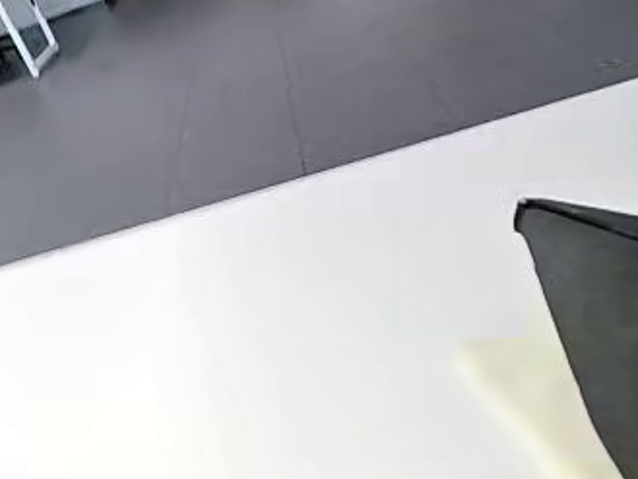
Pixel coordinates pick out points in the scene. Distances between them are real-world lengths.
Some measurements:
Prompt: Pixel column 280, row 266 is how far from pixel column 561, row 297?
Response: Roughly 13.7 in in a straight line.

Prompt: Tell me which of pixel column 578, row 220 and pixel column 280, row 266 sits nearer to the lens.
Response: Pixel column 578, row 220.

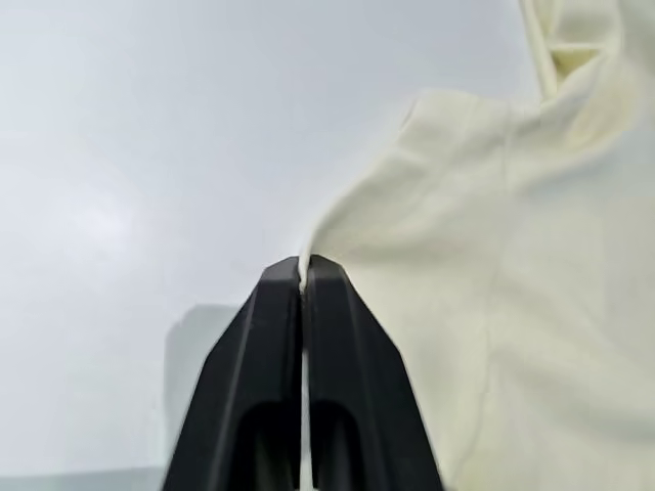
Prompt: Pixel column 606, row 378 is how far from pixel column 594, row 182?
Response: Roughly 4.0 in in a straight line.

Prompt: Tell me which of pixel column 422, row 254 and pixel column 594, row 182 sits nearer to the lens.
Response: Pixel column 422, row 254.

